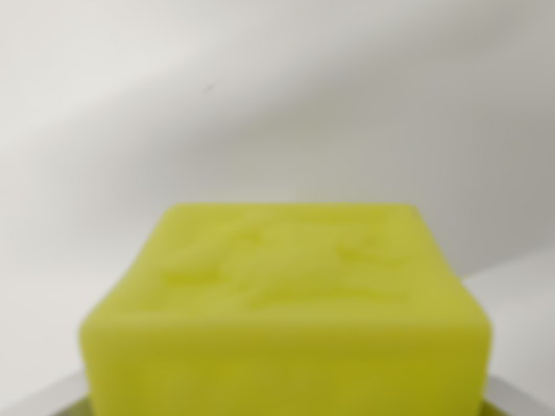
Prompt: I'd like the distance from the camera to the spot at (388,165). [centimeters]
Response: Around 16.1 cm.

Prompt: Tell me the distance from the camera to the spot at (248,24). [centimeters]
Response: It's about 15.0 cm away.

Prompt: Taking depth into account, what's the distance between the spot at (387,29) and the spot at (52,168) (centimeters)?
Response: Somewhere around 10.8 cm.

